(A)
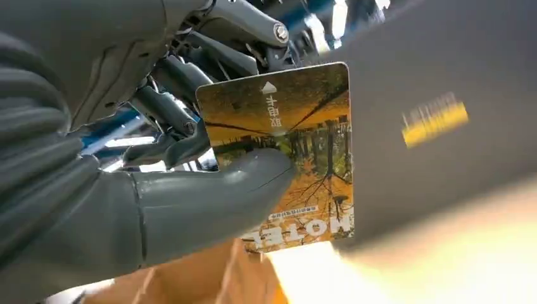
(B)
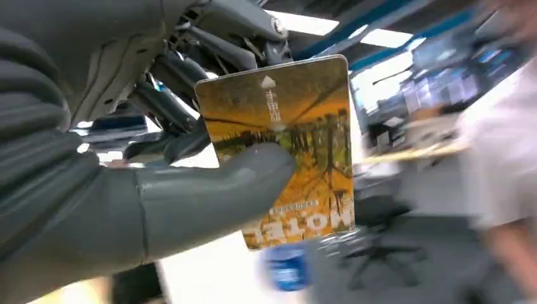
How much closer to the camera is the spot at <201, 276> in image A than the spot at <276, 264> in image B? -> 14.8 centimetres.
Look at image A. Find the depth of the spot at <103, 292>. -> 25.3 centimetres.
